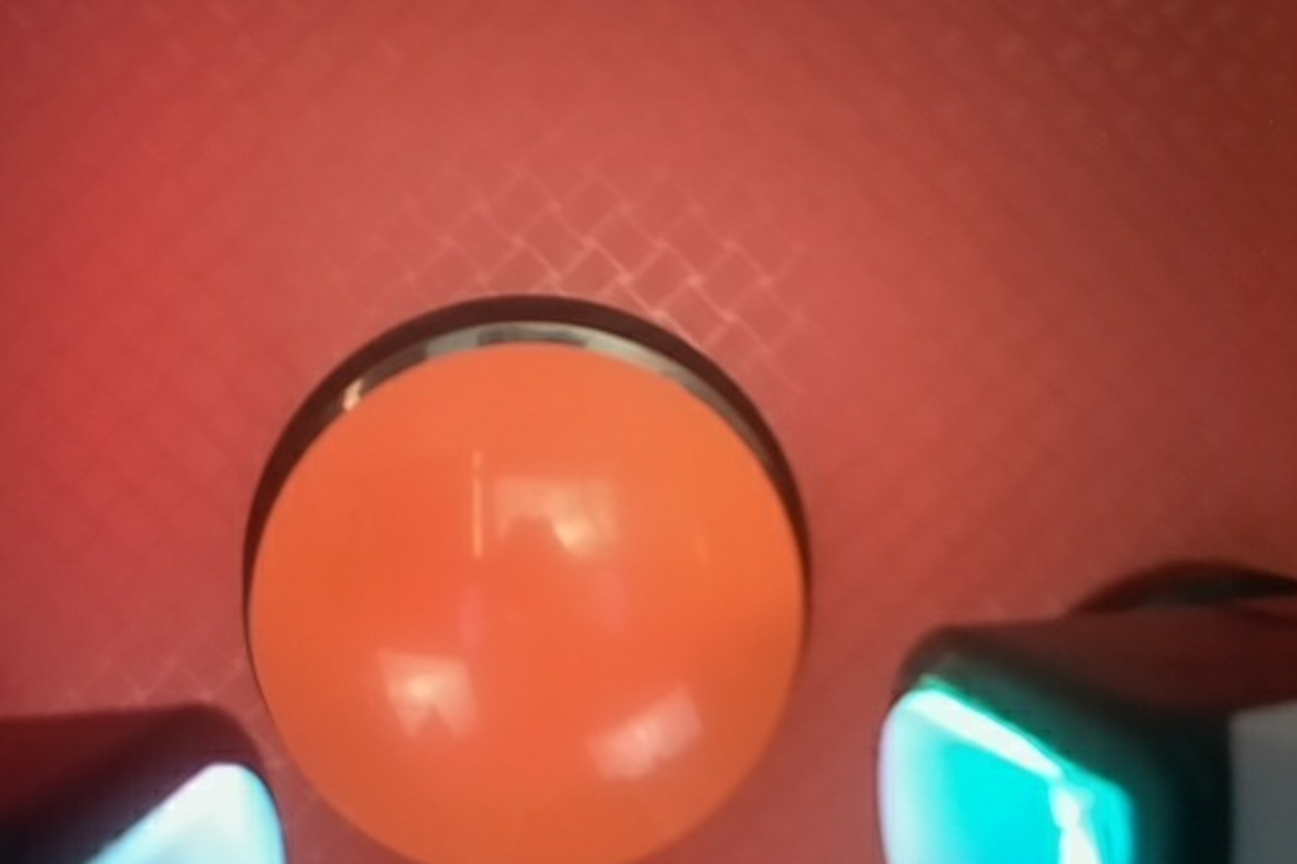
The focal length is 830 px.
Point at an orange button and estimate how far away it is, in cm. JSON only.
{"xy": [524, 576], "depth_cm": 10.5}
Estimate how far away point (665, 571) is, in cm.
10.6
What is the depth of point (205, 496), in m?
0.132
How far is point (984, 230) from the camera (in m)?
0.139
